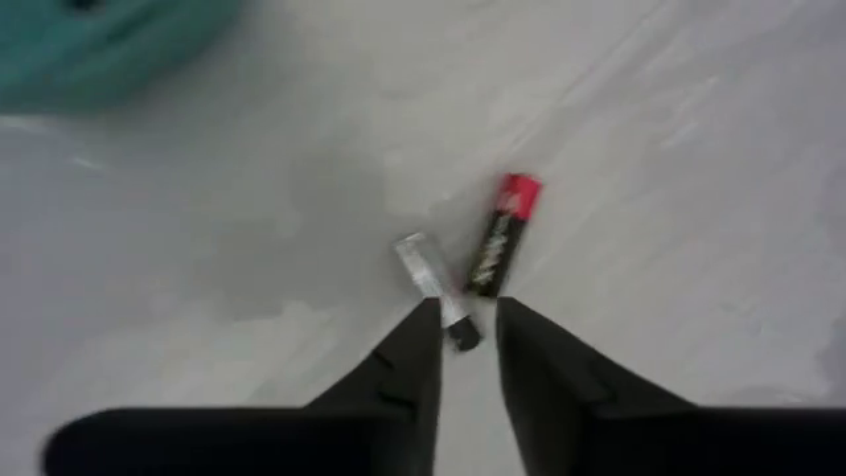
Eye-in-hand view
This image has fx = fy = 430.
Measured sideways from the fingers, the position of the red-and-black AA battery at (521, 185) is 1.0 inches to the right.
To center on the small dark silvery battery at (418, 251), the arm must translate left.
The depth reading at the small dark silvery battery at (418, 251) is 6.8 inches.
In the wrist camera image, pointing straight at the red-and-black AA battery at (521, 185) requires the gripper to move up.
